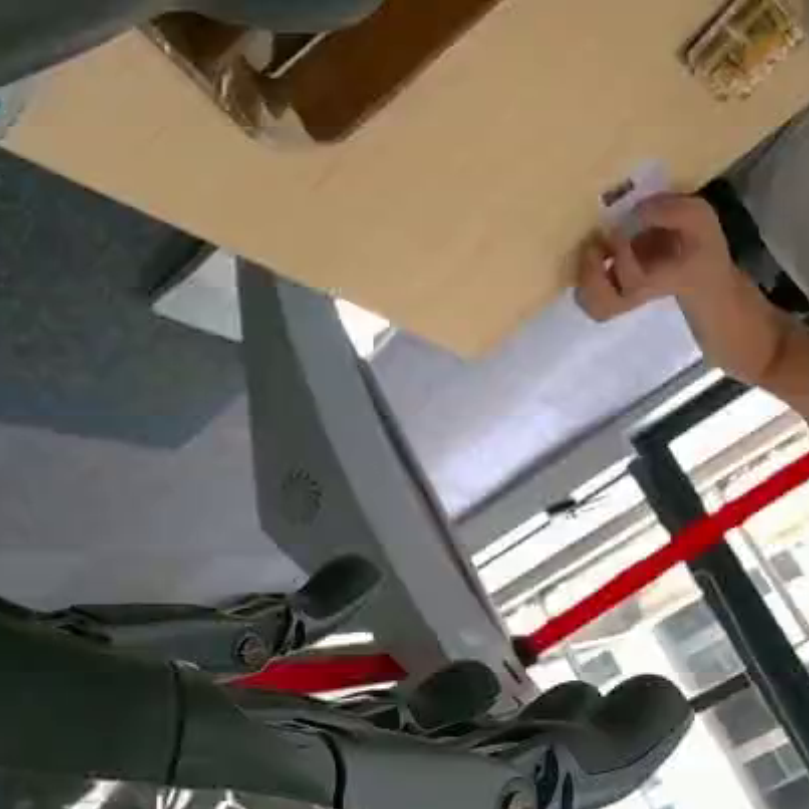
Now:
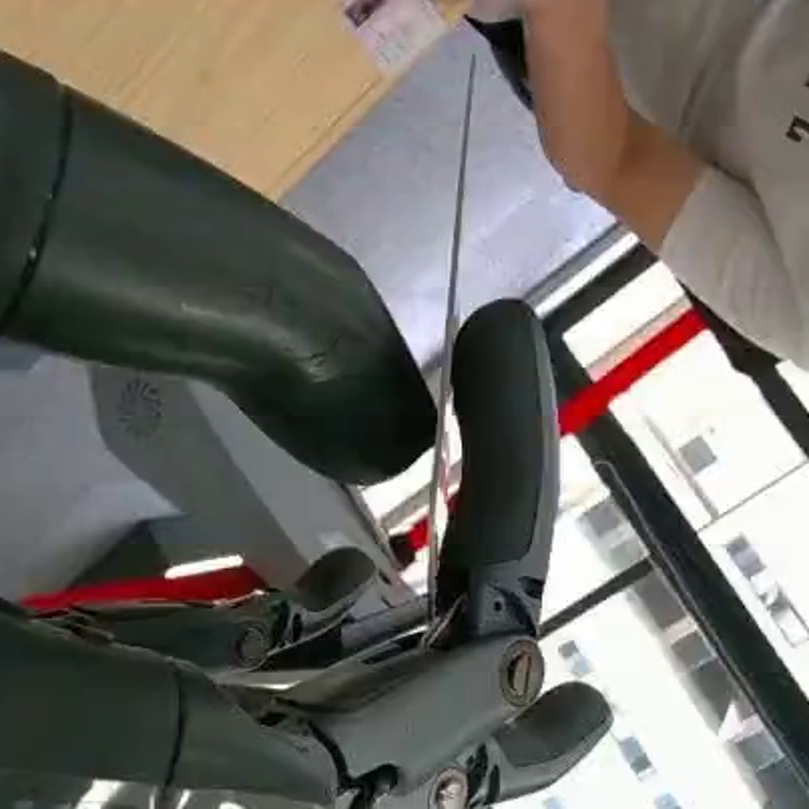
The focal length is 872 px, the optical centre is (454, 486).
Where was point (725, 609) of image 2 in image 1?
out of view
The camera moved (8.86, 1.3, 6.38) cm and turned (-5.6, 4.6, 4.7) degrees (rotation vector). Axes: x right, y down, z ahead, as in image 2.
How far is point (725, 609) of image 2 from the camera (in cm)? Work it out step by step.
In image 1: out of view, so can't triangulate
Depth ≈ 317.0 cm
